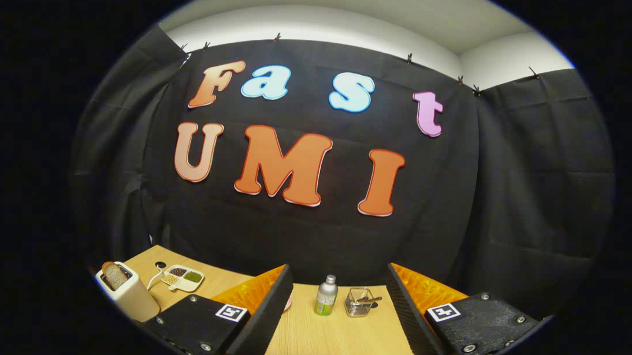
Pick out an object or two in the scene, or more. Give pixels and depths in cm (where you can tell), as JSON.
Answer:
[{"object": "divided dish", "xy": [184, 277]}, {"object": "light wooden table", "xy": [337, 337]}, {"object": "small bottle", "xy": [327, 295], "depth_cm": 45.4}, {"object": "white toaster", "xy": [131, 297]}]

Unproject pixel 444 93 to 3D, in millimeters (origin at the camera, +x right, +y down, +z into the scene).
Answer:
(636, -523, 721)

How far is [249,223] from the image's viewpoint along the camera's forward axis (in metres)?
0.765

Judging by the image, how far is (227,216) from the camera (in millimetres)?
773

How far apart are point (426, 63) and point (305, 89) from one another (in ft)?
2.947

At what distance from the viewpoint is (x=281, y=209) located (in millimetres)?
755

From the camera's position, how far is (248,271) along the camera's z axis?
767mm

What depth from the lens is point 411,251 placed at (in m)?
0.735

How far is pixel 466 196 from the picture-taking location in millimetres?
719

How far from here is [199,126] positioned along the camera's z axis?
773mm

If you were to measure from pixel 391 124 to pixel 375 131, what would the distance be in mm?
85

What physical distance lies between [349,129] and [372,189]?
0.975ft

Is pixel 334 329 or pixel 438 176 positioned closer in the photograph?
pixel 334 329

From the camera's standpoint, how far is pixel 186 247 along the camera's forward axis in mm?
806

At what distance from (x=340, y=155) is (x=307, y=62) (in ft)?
1.775

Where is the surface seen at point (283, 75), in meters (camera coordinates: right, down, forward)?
(-0.164, -0.528, 0.738)
